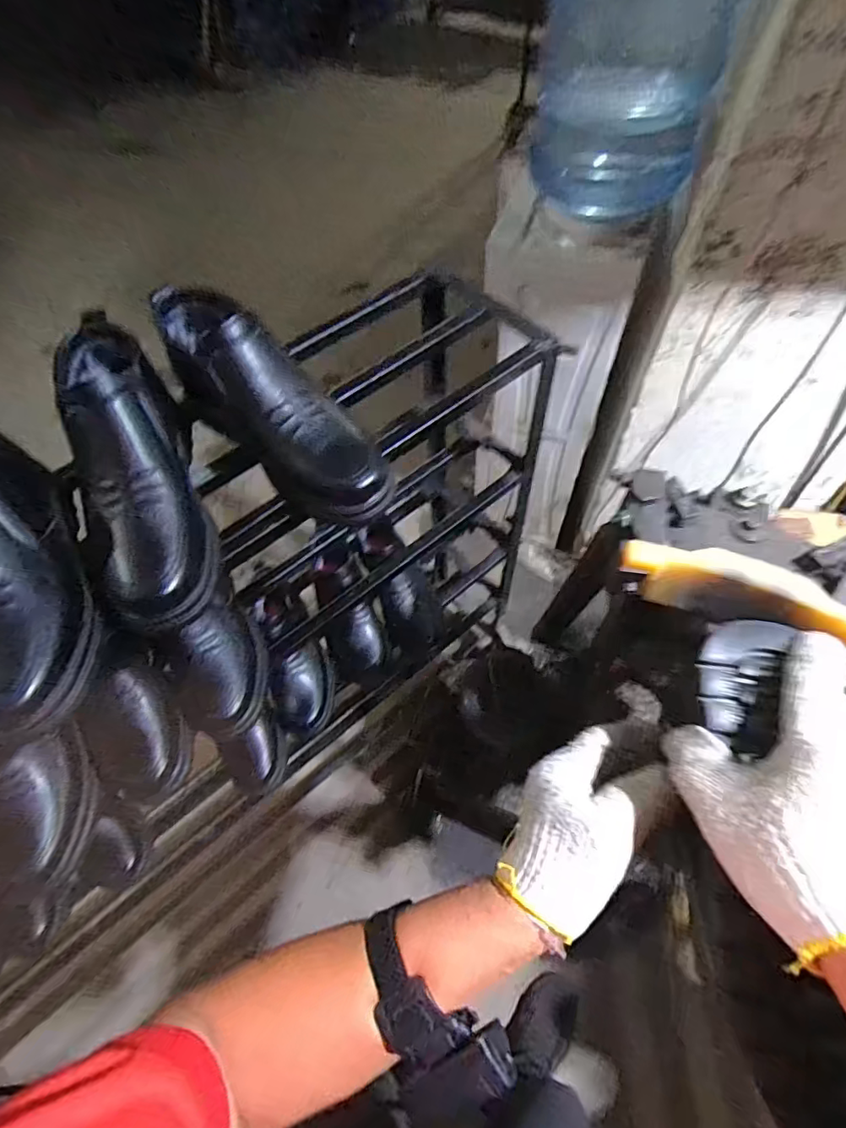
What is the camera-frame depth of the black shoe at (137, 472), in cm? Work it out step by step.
Edge pixels: (93, 312), (172, 628)
Physical span across the line of sight ≈ 29.8 cm
Span in pixels = sqrt((172 - 93)^2 + (628 - 312)^2) = 326 px
Focal length ≈ 520 px
Depth = focal length * physical span / span in pixels = 520 * 29.8 / 326 = 47.5 cm
